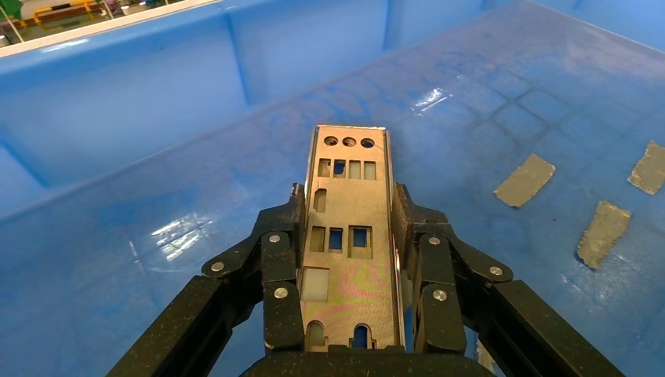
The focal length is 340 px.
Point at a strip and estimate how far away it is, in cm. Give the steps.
Position in the image: (529, 177)
Edge pixels: (515, 170), (536, 192)
Size in the image = √((536 − 515)² + (192 − 170)²) = 30 px
Actual size ≈ 1.9 cm
Depth = focal length × actual size / size in the image = 340 × 1.9 / 30 = 21.5 cm
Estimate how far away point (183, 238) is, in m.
0.195
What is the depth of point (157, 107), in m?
0.219
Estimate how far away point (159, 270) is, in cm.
18.3
